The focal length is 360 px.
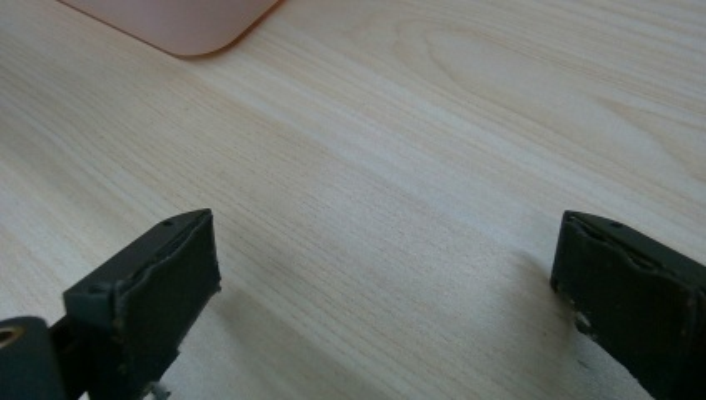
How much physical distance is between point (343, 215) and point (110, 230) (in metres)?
0.074

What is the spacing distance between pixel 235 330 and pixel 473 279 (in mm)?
67

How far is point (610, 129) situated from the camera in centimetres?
12.2

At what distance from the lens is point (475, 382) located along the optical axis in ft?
0.292

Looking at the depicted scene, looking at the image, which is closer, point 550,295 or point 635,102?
point 550,295

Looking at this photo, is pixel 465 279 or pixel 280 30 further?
pixel 280 30

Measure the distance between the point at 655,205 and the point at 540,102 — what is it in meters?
0.048

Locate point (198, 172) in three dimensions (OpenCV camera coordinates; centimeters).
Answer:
(-5.2, -0.9, 12.3)

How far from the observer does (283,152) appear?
0.408 feet

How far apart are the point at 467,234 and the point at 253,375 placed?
0.070 meters

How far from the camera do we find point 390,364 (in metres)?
0.092

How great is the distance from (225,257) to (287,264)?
0.062ft

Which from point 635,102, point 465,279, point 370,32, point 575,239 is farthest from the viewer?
point 370,32

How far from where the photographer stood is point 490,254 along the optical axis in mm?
104

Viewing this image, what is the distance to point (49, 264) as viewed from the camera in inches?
4.32

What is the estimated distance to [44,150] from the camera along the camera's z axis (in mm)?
131

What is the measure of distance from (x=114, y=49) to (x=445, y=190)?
0.152 metres

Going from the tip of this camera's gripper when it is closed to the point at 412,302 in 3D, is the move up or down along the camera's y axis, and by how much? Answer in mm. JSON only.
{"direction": "down", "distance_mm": 22}

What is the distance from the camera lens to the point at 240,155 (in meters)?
0.125

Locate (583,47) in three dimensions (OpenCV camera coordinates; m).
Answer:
(0.091, -0.060, 0.141)

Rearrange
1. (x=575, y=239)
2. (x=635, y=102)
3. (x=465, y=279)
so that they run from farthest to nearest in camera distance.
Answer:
1. (x=635, y=102)
2. (x=465, y=279)
3. (x=575, y=239)

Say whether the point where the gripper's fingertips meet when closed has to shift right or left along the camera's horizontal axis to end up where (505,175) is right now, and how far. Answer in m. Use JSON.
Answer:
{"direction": "right", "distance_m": 0.040}

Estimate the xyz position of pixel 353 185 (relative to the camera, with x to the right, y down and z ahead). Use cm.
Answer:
(0.0, -0.4, 11.7)

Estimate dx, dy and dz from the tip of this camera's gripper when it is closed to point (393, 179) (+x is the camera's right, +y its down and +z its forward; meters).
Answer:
(0.005, -0.013, 0.005)

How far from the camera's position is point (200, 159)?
0.125 m

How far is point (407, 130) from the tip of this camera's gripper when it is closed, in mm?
35

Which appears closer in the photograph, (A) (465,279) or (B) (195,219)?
(B) (195,219)
